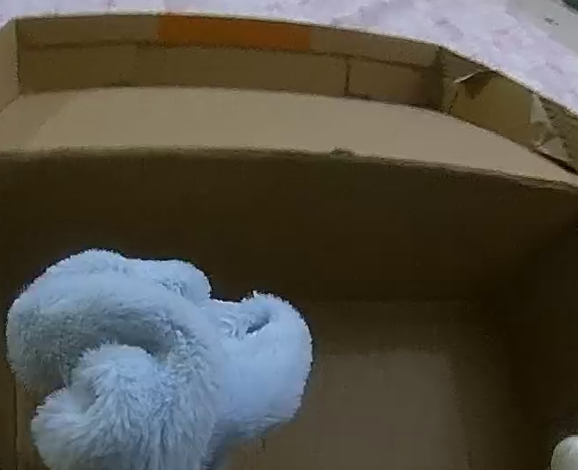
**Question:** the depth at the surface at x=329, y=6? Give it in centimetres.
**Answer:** 68.2 centimetres

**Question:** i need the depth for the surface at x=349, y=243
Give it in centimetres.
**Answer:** 23.1 centimetres

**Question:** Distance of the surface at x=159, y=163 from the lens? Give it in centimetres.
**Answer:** 16.7 centimetres

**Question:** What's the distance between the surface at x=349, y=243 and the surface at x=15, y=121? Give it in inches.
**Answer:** 5.7 inches

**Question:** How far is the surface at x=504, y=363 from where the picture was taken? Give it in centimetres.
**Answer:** 29.0 centimetres

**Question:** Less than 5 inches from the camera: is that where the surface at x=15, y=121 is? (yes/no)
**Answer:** No

